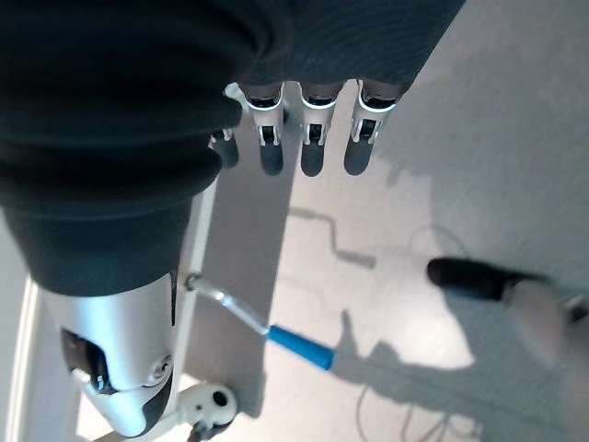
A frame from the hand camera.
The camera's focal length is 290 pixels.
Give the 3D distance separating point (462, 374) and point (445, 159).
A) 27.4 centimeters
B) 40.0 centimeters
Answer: B)
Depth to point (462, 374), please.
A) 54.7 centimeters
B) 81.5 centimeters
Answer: A)
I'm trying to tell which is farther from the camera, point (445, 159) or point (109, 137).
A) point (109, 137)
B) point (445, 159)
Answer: B)
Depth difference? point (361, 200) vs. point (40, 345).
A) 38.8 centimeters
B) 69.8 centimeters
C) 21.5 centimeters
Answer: A)
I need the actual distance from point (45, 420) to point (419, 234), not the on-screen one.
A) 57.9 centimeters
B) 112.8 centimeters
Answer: A)
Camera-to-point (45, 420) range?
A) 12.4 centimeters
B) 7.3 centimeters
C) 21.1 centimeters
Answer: C)
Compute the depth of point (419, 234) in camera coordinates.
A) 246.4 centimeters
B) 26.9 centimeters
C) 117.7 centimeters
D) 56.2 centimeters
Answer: D)
